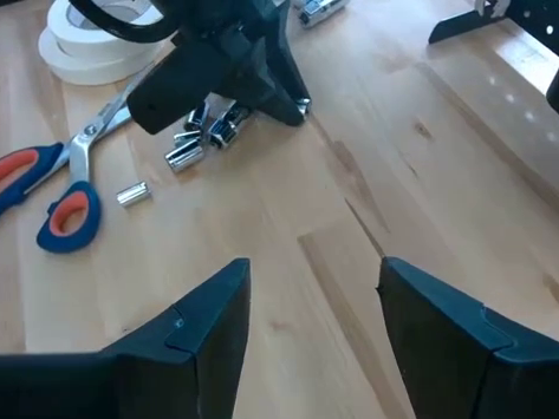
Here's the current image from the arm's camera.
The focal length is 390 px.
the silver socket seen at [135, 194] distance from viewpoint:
279 mm
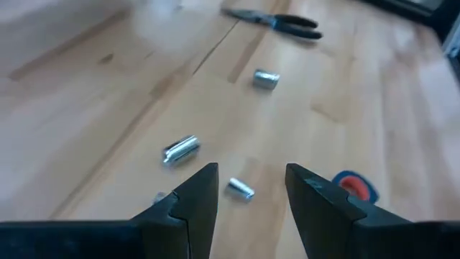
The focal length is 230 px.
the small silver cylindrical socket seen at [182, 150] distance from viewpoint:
184 mm
